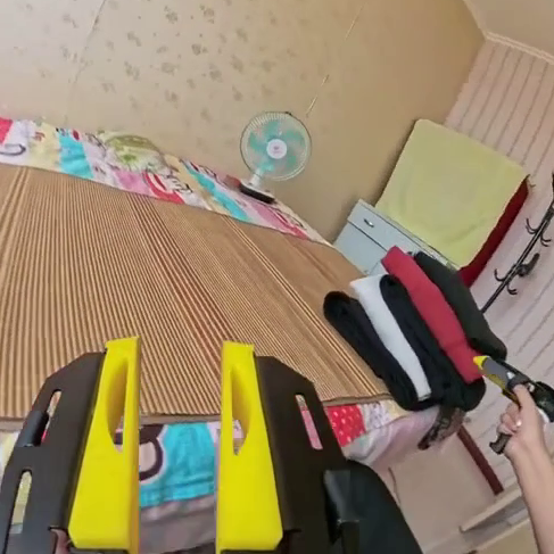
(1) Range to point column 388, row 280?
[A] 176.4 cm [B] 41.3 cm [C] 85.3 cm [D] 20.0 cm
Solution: [C]
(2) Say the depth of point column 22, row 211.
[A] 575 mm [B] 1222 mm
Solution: [A]
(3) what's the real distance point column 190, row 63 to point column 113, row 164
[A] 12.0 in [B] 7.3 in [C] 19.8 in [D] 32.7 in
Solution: [D]
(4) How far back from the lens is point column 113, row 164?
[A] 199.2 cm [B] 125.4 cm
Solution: [B]
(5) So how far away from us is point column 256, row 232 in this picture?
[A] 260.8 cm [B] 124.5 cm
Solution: [B]
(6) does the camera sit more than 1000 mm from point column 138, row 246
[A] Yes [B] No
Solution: [B]
